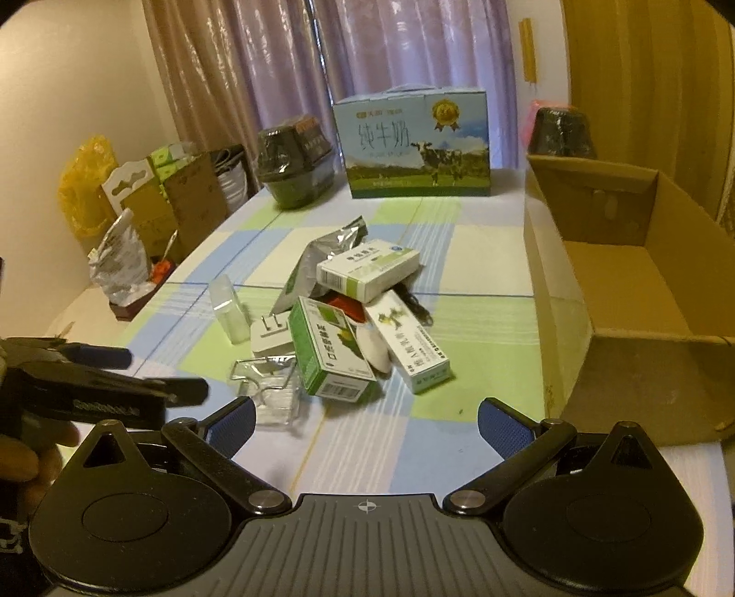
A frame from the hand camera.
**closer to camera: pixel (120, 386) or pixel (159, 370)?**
pixel (120, 386)

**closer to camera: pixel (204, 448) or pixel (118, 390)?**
pixel (204, 448)

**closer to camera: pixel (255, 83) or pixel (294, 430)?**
pixel (294, 430)

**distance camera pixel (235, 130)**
~1556 mm

